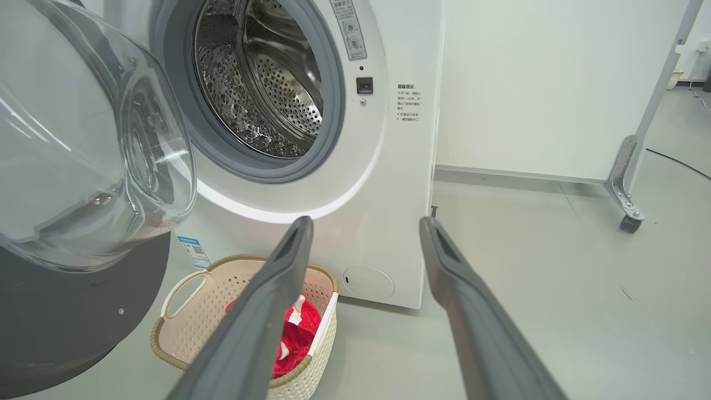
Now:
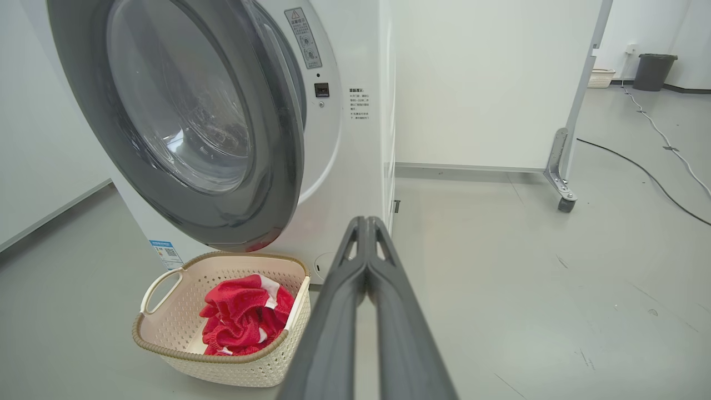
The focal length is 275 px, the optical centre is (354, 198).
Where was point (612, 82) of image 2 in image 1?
[678, 83]
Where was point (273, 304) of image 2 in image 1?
[297, 320]
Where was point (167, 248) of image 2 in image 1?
[194, 245]
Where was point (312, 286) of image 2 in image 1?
[340, 299]
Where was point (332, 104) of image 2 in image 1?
[375, 103]
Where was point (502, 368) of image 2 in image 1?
out of view
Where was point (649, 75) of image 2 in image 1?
out of view
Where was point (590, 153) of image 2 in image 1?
[656, 164]
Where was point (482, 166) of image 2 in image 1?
[532, 174]
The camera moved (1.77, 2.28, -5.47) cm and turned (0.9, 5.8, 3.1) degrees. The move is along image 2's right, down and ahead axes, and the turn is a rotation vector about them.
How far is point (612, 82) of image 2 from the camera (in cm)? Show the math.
Same point in image 1: (678, 83)
Lens distortion: too large to triangulate
Depth ≈ 239.7 cm
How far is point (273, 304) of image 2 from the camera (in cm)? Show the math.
Same point in image 1: (297, 320)
Lens distortion: small
Corrected for the turn = (297, 320) rotated by (-0.9, -5.8, -3.1) degrees = (274, 332)
Disparity in y = 332 − 304 = 28 px
Pixels from centre = 332 − 198 = 134 px
Depth = (focal length × move down − pixels from centre × move ahead) / disparity = (275 × 2.28 − 134 × (-5.47)) / 28 = (627 − (-732.98)) / 28 = 1359.98 / 28 = 48.6 cm
